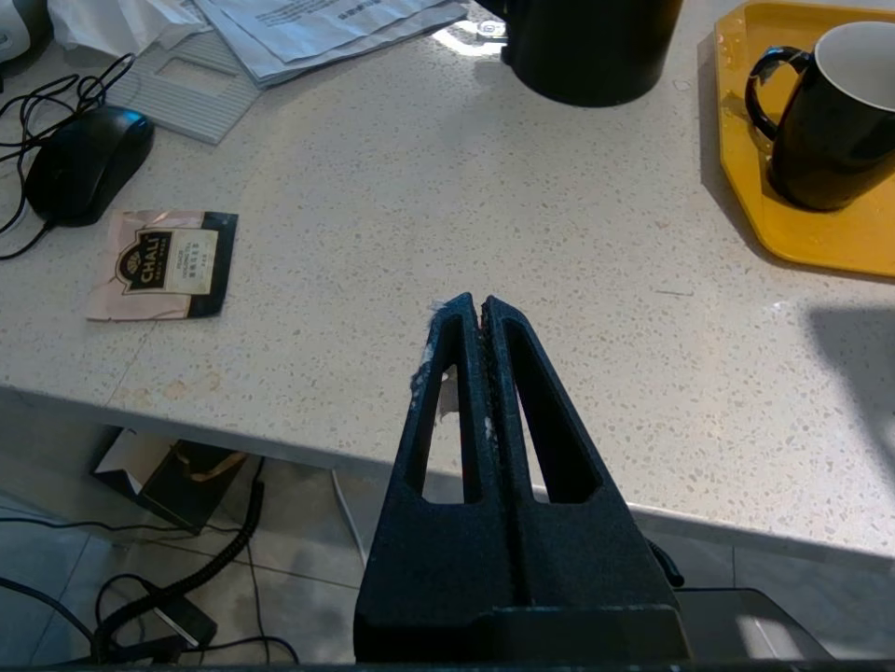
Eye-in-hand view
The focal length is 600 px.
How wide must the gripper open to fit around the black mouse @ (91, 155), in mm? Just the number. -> 68
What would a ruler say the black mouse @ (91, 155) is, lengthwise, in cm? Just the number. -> 11
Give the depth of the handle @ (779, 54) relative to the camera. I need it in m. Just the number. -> 0.40
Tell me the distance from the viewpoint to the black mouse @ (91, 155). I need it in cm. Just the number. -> 45
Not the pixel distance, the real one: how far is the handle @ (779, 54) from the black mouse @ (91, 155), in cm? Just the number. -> 50
